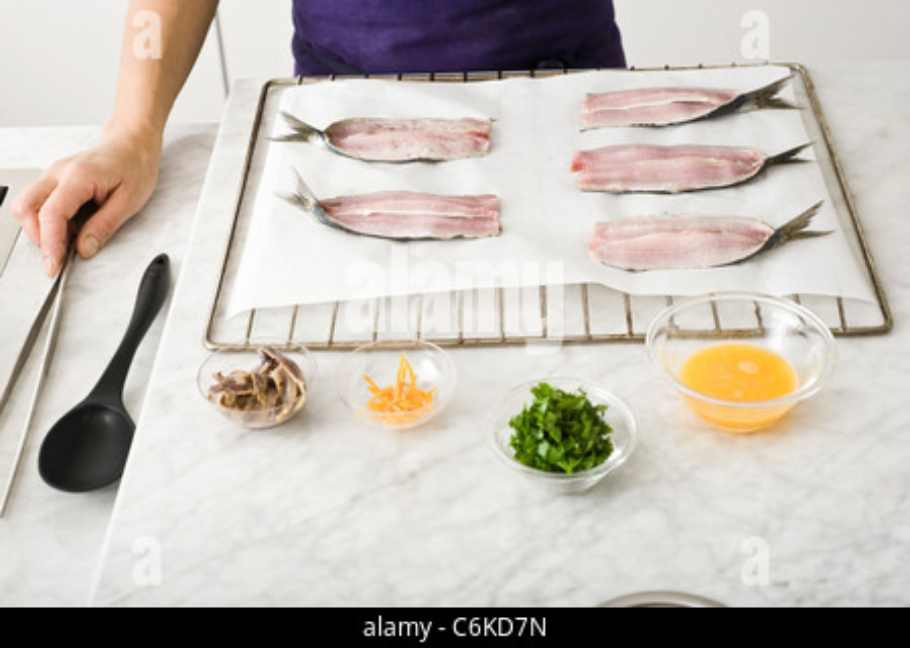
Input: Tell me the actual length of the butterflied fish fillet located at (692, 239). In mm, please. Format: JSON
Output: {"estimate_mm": 163}
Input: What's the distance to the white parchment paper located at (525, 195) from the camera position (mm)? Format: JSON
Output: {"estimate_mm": 1178}
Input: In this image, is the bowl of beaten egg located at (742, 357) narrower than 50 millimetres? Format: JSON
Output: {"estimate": false}
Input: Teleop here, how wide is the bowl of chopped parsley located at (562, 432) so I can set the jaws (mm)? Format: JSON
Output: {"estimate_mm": 90}
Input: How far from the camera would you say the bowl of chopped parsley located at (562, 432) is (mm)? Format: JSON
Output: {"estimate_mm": 978}
